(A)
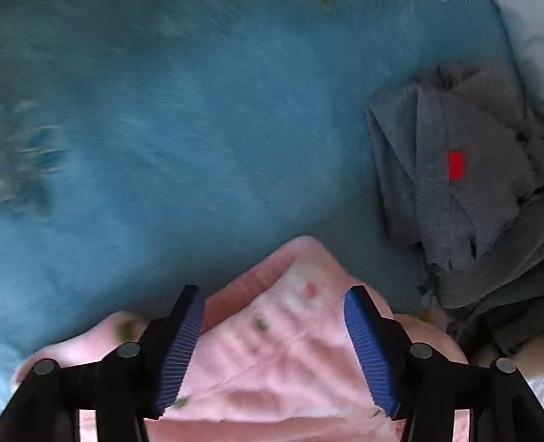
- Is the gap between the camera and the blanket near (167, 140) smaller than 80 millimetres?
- no
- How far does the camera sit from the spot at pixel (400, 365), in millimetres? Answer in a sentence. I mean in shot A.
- The spot at pixel (400, 365) is at a depth of 74 millimetres.
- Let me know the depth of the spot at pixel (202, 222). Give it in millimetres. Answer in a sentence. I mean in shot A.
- Judging by eye, the spot at pixel (202, 222) is 170 millimetres from the camera.
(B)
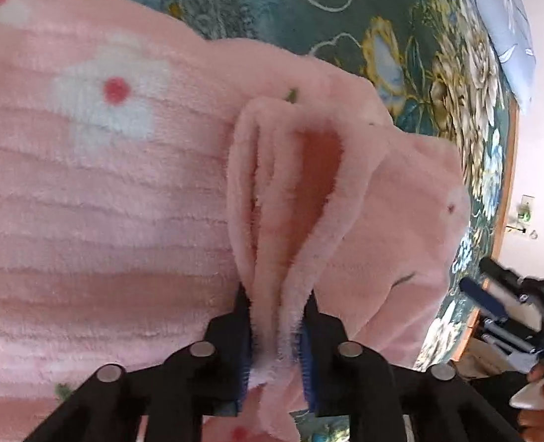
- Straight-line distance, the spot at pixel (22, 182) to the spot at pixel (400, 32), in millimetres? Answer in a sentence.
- The distance from the spot at pixel (22, 182) to the spot at pixel (400, 32) is 334 millimetres.
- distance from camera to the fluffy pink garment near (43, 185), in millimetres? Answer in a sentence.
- Seen from the camera, the fluffy pink garment near (43, 185) lies at a depth of 85 millimetres.
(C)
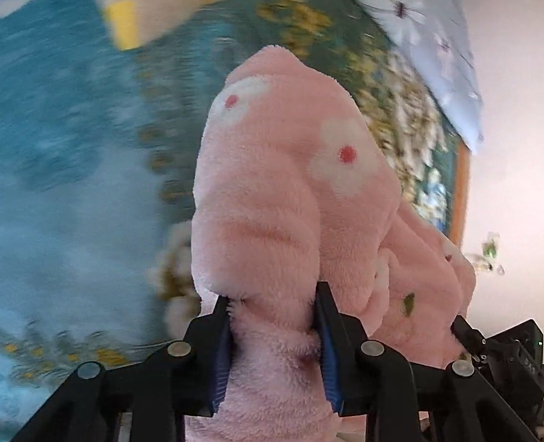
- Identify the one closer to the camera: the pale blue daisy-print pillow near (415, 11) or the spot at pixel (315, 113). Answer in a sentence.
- Comparing the pale blue daisy-print pillow near (415, 11) with the spot at pixel (315, 113), the nearer to the camera is the spot at pixel (315, 113).
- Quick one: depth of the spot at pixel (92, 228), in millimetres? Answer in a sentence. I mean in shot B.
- From the lens, the spot at pixel (92, 228) is about 99 millimetres away.
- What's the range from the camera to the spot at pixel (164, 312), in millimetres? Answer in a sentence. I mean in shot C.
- The spot at pixel (164, 312) is at a depth of 272 millimetres.
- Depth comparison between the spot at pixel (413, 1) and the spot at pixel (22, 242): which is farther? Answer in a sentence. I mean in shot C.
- Comparing the spot at pixel (413, 1) with the spot at pixel (22, 242), the object at greater depth is the spot at pixel (413, 1).
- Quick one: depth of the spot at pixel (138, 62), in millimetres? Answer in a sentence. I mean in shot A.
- In camera coordinates, the spot at pixel (138, 62) has a depth of 138 millimetres.
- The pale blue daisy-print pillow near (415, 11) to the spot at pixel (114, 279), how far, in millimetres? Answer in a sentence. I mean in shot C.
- From the pale blue daisy-print pillow near (415, 11) to the spot at pixel (114, 279) it is 763 millimetres.
